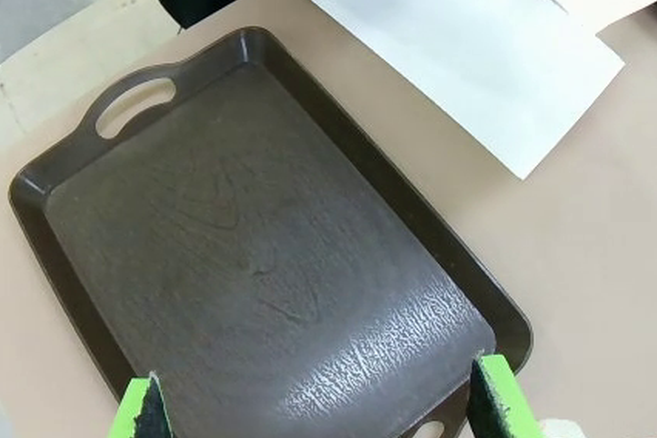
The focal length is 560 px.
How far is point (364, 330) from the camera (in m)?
0.429
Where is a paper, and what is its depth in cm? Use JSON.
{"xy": [477, 39], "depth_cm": 53.5}
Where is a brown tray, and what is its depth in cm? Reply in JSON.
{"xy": [233, 247], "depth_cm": 46.1}
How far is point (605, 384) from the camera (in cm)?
40.1
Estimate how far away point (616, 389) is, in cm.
39.9
